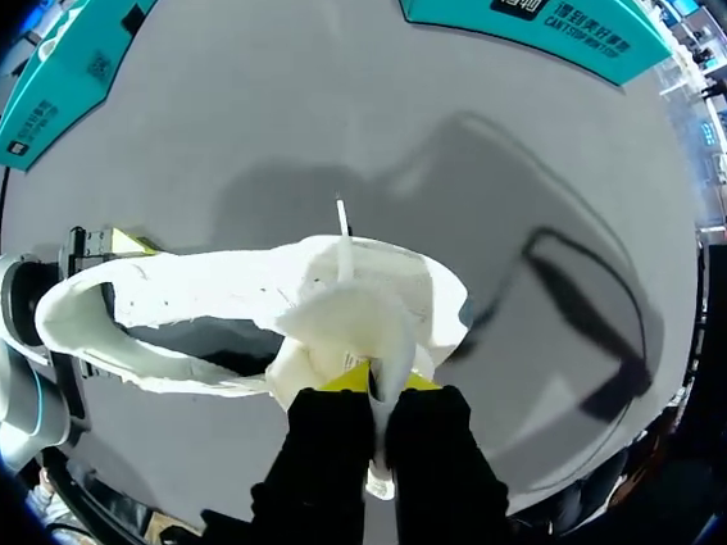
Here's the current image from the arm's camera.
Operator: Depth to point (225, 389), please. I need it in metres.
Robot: Looks like 0.18 metres.
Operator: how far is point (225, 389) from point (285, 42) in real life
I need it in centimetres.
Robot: Just about 32 centimetres.
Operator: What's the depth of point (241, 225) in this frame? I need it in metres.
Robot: That's 0.19 metres.
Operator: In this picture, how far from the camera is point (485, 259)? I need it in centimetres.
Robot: About 20 centimetres.
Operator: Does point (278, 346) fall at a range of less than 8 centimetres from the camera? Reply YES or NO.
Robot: NO.
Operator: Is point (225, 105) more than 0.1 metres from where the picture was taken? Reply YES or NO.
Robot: YES.
